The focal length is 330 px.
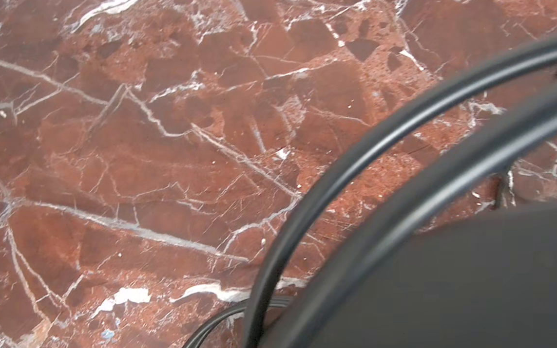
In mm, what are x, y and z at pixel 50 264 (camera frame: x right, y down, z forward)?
(-213, 79, 282)

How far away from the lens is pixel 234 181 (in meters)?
0.308

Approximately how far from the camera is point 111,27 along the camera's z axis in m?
0.337

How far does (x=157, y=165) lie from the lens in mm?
307

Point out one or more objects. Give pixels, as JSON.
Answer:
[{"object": "double-wire band", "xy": [366, 172]}]

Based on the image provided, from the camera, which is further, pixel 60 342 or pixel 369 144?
pixel 60 342

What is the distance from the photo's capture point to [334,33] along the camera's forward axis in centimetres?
34.6

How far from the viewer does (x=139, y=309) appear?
0.277 meters

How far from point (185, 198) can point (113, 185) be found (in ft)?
0.233

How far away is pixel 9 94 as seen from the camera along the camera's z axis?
31.6 centimetres

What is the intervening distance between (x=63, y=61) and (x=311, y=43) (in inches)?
9.97

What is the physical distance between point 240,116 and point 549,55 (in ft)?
0.882

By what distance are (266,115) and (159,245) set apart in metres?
0.154

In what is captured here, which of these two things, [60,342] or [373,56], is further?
[373,56]

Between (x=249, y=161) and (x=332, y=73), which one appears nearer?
(x=249, y=161)

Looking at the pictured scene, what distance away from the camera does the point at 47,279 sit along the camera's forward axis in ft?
0.914

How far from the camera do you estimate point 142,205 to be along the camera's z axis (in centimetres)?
29.8

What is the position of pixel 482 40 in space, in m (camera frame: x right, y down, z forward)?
(0.198, -0.121, 0.352)
